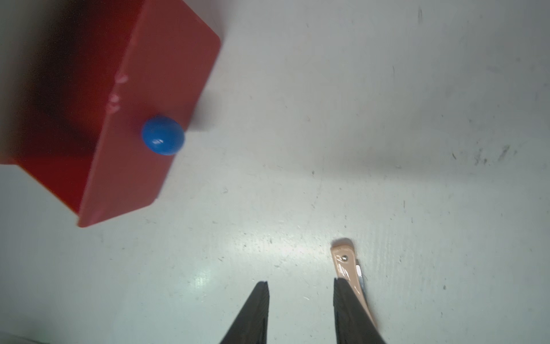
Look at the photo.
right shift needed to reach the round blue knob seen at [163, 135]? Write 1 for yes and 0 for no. 0
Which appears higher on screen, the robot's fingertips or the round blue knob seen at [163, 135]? The round blue knob seen at [163, 135] is higher in the camera image.
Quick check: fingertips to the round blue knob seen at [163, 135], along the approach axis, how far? 9.4 centimetres or so.
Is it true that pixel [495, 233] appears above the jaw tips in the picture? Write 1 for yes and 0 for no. 1.
